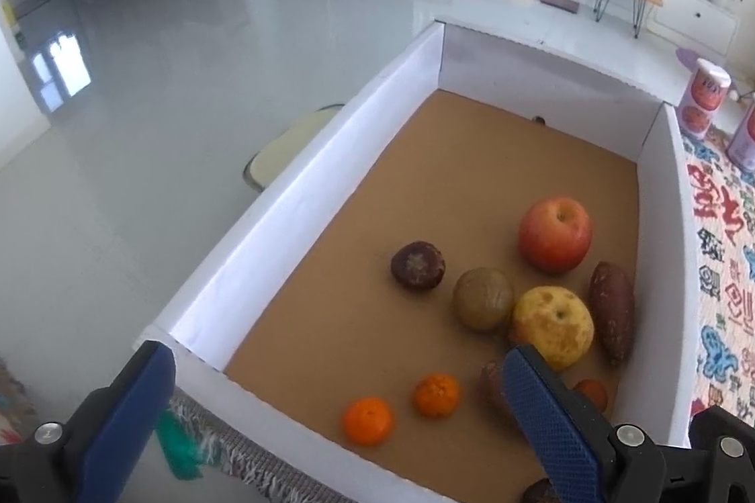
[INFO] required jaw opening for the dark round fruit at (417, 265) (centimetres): 4.0
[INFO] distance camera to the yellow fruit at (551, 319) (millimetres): 253
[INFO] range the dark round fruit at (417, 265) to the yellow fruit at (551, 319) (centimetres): 11.3
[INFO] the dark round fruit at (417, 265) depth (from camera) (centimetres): 31.9
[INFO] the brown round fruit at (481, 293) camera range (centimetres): 28.7
